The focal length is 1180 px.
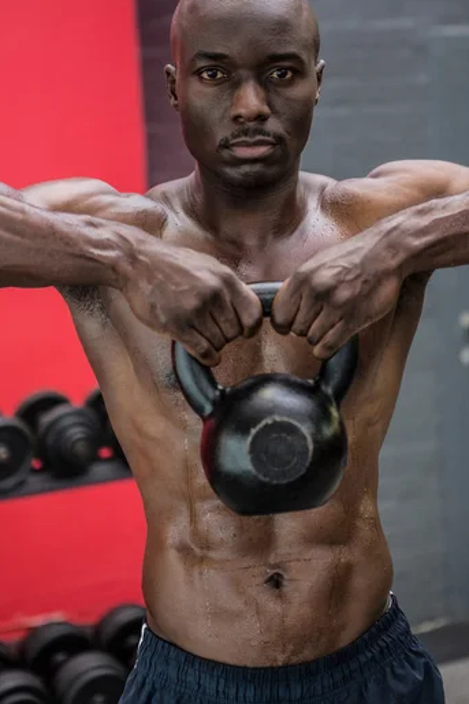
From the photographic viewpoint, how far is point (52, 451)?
3095 millimetres

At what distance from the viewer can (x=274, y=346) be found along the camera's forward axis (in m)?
1.75

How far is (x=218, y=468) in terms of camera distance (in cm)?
141

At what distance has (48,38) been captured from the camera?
3619 mm

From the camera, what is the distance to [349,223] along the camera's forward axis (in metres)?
1.84

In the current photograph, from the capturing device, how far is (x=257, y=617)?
1726 mm

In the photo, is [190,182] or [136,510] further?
[136,510]

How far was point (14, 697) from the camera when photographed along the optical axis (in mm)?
3089

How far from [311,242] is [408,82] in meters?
2.26

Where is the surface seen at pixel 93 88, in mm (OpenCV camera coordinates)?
(-444, -831, 3729)

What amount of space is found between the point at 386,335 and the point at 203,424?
347 millimetres

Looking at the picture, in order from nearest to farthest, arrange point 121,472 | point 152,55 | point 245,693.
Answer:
point 245,693 < point 121,472 < point 152,55

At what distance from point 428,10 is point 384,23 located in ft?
0.63

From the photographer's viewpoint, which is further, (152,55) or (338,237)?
(152,55)

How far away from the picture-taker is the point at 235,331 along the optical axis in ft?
4.67

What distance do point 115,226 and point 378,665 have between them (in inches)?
30.0

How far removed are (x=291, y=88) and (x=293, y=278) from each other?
34cm

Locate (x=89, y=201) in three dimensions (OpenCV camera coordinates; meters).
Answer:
(-0.21, -0.22, 1.74)

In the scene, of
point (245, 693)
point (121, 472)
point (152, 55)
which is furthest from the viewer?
point (152, 55)

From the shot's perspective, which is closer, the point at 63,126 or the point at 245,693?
the point at 245,693

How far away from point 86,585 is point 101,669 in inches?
29.6

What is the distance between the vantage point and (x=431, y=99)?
156 inches

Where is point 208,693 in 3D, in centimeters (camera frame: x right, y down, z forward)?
(-4, 49, 171)
